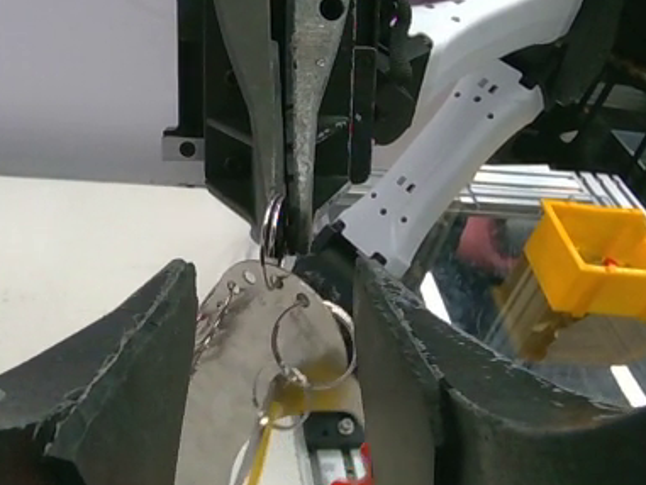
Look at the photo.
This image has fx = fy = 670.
camera depth of point (172,319): 11.1 cm
point (419,460) distance from lens: 7.8 cm
range to point (328,477): 56.9 cm
point (590,295) z-depth: 76.4 cm
point (172,319) / point (328,477) distance: 49.3 cm
point (72,482) depth estimate: 6.0 cm
